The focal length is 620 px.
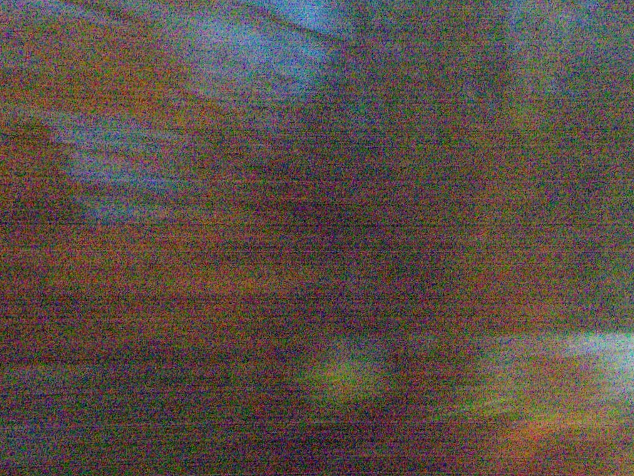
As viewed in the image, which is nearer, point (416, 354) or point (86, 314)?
point (86, 314)

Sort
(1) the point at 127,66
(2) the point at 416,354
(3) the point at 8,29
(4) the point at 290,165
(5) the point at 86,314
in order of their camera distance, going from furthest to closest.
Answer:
1. (4) the point at 290,165
2. (2) the point at 416,354
3. (5) the point at 86,314
4. (1) the point at 127,66
5. (3) the point at 8,29

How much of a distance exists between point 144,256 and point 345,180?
353 cm

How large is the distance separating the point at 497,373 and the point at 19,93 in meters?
5.69

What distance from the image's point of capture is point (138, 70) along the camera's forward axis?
8.95 ft

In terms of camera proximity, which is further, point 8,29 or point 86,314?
point 86,314

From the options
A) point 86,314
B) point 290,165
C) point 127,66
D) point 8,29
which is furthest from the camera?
point 290,165

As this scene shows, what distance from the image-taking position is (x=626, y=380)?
10564 millimetres

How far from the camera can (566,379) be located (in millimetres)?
11236

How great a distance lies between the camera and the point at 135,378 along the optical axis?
627cm

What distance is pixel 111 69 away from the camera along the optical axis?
284 cm

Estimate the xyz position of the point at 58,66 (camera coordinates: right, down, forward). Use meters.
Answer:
(-1.08, -0.69, 2.83)

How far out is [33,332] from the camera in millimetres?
2664

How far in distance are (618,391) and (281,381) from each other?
5.72 meters

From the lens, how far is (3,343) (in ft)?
8.75

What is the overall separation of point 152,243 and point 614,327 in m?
23.7

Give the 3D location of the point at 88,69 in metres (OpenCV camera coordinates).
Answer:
(-0.96, -0.68, 2.84)

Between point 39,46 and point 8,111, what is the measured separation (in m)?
0.57

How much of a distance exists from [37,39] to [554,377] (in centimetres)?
1109

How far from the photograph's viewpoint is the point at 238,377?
8.16 m

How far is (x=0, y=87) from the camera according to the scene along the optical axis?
2889 mm

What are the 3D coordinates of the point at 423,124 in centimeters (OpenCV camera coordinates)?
(61, -62, 355)

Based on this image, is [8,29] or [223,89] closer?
[8,29]
